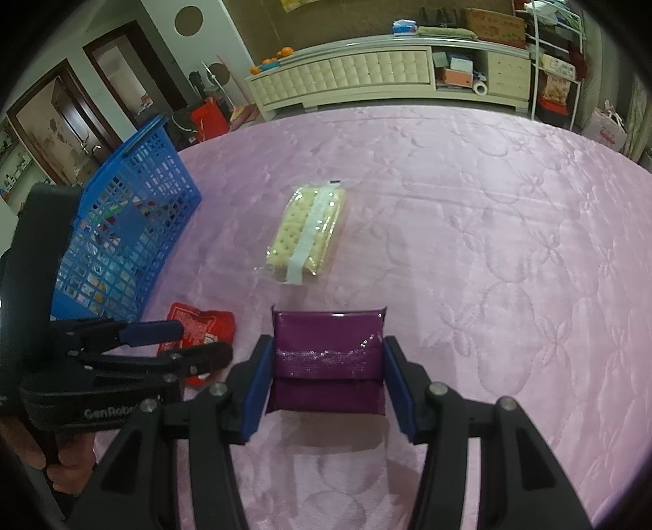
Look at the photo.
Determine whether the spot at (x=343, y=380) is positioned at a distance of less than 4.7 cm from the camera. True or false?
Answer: False
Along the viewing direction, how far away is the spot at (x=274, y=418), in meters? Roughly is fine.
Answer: 0.13 m
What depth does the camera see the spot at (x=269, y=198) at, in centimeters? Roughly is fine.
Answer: 23 cm
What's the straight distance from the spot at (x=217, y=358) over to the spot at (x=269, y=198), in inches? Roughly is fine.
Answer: 7 in
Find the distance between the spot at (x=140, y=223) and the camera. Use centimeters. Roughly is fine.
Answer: 20 cm
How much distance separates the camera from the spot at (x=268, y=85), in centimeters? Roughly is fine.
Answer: 117 cm
